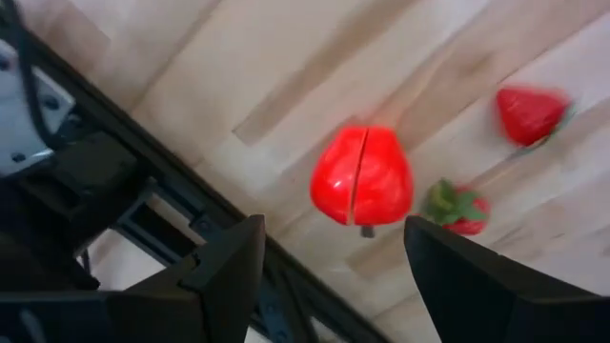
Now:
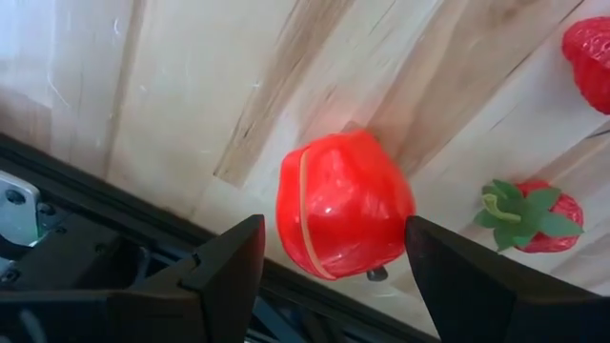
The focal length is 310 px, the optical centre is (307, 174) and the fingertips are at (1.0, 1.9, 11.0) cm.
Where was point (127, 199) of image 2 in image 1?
[146, 135]
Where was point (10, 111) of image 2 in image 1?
[69, 32]
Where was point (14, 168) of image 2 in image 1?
[62, 79]
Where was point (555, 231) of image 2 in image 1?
[472, 218]
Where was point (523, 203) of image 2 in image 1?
[457, 196]
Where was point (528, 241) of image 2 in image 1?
[454, 221]
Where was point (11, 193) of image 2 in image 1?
[49, 99]
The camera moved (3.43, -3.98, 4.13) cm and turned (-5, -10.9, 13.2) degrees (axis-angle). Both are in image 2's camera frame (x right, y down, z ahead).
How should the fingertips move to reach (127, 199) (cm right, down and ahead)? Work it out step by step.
Match in image 1: (146, 135)
Lens distortion: small
Corrected for the turn = (146, 135) rotated by (5, 10.9, -13.2) degrees = (206, 140)
Parallax in x = 206 - 127 = 79 px
Pixels from centre = 206 - 307 = -101 px
Depth = (focal length * move right - pixels from centre * move ahead) / parallax = (310 * 3.43 - (-101) * 4.13) / 79 = (1063.3 - (-417.13)) / 79 = 1480.43 / 79 = 18.7 cm
Right of the camera = (x - centre x) * depth / focal length = (127 - 307) * 18.7 / 310 = -10.9 cm
Down from the camera = (y - centre y) * depth / focal length = (199 - 174) * 18.7 / 310 = 1.5 cm
Offset = (right, down, depth) - fingertips = (-10.9, 1.5, 18.7) - (1.0, 1.9, 11.0) = (-11.9, -0.4, 7.7) cm
Would closing now pinch that exact spot? no
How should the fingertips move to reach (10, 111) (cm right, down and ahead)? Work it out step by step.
Match in image 1: (69, 32)
Lens distortion: small
Corrected for the turn = (69, 32) rotated by (5, 10.9, -13.2) degrees = (120, 66)
Parallax in x = 120 - 10 = 110 px
Pixels from centre = 120 - 307 = -187 px
Depth = (focal length * move right - pixels from centre * move ahead) / parallax = (310 * 3.43 - (-187) * 4.13) / 110 = (1063.3 - (-772.31)) / 110 = 1835.61 / 110 = 16.7 cm
Right of the camera ~ -16.3 cm
Down from the camera ~ -3.4 cm
Offset = (right, down, depth) - fingertips = (-16.3, -3.4, 16.7) - (1.0, 1.9, 11.0) = (-17.3, -5.3, 5.7) cm
Would closing now pinch that exact spot? no
